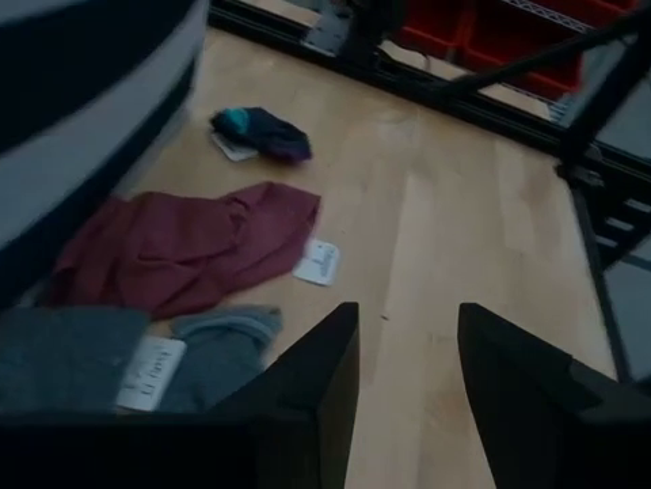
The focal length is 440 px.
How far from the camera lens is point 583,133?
63.8cm

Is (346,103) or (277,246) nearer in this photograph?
(277,246)

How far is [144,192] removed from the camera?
424 millimetres

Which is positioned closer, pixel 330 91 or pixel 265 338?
pixel 265 338

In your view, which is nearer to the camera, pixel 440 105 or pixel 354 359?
pixel 354 359

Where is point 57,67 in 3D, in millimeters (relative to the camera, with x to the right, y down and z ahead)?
(-125, -83, 219)

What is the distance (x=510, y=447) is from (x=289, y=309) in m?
0.31

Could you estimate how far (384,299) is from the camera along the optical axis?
405mm

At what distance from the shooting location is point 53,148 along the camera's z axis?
25.2 centimetres

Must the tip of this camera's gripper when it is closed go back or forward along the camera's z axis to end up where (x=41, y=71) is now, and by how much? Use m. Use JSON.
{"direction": "forward", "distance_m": 0.103}

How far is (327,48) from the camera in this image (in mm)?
658

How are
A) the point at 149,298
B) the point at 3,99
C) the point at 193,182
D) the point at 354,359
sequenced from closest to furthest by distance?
the point at 354,359, the point at 3,99, the point at 149,298, the point at 193,182

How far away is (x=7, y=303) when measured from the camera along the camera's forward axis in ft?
0.97

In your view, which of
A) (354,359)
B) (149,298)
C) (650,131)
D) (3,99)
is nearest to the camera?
(354,359)

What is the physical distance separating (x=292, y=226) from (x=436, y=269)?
0.503ft

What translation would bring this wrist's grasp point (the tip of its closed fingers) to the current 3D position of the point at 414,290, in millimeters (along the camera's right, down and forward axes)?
(65, 24, 314)

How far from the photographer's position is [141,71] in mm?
304

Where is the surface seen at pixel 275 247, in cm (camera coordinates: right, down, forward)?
(-4.3, 0.3, 39.6)

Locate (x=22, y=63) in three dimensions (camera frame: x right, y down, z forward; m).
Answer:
(-0.126, -0.076, 0.197)

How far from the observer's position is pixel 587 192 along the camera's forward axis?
65.5 centimetres

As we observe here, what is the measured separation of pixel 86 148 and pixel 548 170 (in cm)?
60.1

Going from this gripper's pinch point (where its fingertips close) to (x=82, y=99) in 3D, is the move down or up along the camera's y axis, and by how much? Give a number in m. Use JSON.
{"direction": "up", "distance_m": 0.098}

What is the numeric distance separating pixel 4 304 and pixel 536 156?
2.172ft

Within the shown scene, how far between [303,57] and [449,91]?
22.6 cm

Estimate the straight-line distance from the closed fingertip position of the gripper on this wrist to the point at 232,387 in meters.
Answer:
0.23

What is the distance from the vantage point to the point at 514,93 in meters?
0.78

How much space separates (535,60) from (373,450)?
0.55 metres
